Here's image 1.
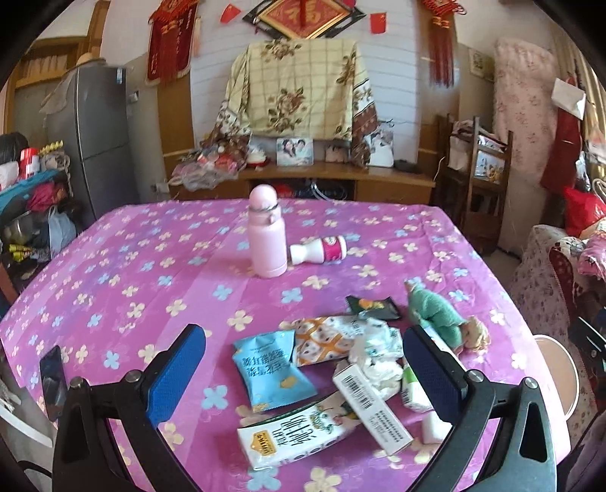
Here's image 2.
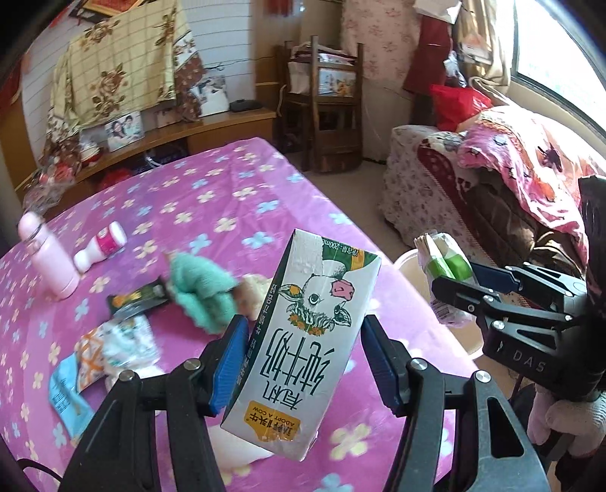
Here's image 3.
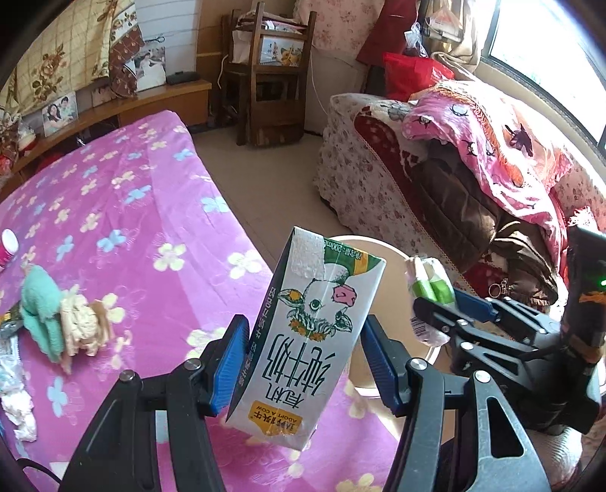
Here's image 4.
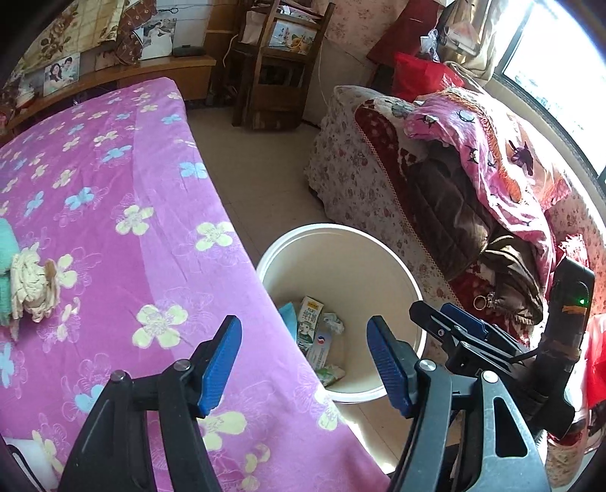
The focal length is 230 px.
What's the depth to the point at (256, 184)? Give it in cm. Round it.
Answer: 91 cm
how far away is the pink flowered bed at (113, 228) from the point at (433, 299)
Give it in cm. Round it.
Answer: 66 cm
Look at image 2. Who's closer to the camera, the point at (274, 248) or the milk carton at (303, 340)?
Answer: the milk carton at (303, 340)
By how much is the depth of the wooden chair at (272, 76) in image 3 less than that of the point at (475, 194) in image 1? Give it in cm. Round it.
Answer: 17 cm
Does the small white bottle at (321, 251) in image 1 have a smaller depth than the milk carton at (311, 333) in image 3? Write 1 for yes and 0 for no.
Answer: 0
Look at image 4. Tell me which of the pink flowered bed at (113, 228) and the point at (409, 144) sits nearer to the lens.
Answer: the pink flowered bed at (113, 228)
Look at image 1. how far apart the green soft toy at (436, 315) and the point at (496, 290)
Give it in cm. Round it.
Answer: 24 cm
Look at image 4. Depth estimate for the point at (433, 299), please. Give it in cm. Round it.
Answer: 55 cm
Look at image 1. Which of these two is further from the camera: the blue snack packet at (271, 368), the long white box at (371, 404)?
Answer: the blue snack packet
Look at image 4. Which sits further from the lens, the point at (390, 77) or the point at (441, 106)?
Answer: the point at (390, 77)
